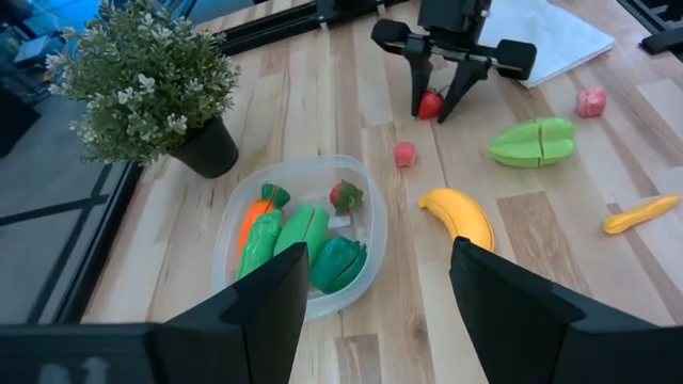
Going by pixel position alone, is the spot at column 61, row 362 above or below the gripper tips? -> below
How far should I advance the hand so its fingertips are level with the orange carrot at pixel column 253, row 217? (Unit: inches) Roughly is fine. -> about 9 in
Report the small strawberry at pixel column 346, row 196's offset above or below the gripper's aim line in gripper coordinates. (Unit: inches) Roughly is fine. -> down 3 in
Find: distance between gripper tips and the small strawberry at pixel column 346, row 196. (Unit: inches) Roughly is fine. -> about 10 in
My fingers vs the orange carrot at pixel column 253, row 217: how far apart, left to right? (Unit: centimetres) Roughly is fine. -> left 11 cm
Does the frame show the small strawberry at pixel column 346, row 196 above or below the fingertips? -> above
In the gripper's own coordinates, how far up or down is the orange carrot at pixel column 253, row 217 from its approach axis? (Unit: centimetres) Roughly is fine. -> down 9 cm
